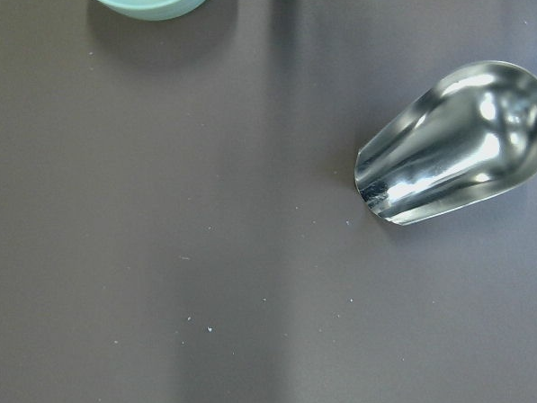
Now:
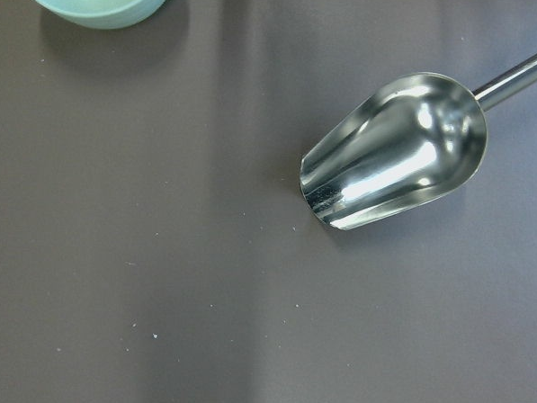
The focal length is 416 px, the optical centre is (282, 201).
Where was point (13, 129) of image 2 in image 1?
[64, 123]
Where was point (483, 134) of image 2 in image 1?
out of view
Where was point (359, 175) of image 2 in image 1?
[417, 169]
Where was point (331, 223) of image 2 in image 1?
[386, 217]
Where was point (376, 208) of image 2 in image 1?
[434, 202]
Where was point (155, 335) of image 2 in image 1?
[209, 329]
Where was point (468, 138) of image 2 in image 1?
[535, 130]
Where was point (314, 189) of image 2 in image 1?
[369, 183]
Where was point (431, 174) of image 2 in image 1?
[493, 168]
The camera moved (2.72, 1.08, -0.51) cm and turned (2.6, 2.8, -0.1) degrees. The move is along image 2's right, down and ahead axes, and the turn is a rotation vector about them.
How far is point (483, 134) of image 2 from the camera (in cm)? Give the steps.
Same point in image 1: out of view, so can't triangulate
Estimated depth ≈ 31.5 cm
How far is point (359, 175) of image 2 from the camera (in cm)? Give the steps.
Same point in image 1: (417, 169)
Lens distortion: small
Without the rotation = (417, 169) rotated by (-2.6, -2.8, 0.1) degrees = (395, 188)
Disparity in x = 395 - 359 = 36 px
Pixels from centre = 395 - 282 = 113 px
Depth = (focal length * move right - pixels from centre * move ahead) / disparity = (416 * 2.72 - 113 * (-0.51)) / 36 = (1131.52 - (-57.63)) / 36 = 1189.15 / 36 = 33.0 cm
